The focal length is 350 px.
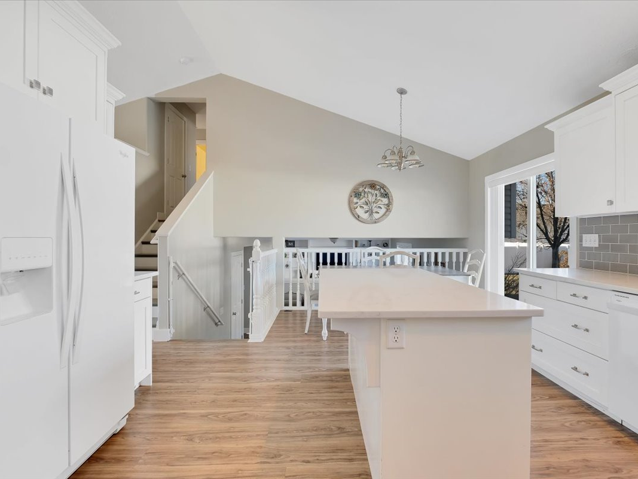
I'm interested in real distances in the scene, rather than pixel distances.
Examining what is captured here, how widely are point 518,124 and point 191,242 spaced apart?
4207 mm

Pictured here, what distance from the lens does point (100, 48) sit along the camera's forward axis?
7.30 ft

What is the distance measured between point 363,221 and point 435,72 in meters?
2.63

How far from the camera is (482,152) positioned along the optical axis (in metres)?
4.90

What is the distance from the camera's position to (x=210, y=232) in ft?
17.7

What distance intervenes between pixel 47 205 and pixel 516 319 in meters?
1.96

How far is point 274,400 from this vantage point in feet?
7.99

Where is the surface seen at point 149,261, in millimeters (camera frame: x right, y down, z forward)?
(-2477, 328, 5145)

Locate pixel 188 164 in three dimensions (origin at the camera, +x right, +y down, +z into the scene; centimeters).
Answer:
(-270, -156, 726)

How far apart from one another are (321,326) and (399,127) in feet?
9.97

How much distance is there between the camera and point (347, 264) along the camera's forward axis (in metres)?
5.34

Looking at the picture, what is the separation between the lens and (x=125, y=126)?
548 centimetres

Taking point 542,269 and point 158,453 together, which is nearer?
point 158,453

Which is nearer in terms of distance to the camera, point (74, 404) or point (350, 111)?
point (74, 404)

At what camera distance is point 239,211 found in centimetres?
545

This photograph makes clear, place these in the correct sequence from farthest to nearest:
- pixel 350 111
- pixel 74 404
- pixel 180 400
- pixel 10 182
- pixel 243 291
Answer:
pixel 243 291 > pixel 350 111 > pixel 180 400 > pixel 74 404 > pixel 10 182

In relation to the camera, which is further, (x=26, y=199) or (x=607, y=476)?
(x=607, y=476)

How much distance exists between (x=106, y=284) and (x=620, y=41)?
11.3ft

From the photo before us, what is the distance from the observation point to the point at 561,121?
275 cm

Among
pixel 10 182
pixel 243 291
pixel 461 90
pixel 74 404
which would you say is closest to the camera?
pixel 10 182

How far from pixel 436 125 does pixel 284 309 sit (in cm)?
348

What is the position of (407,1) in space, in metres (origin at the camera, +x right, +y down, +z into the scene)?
(0.64, -1.71, 2.47)

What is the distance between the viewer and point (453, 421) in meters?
1.36
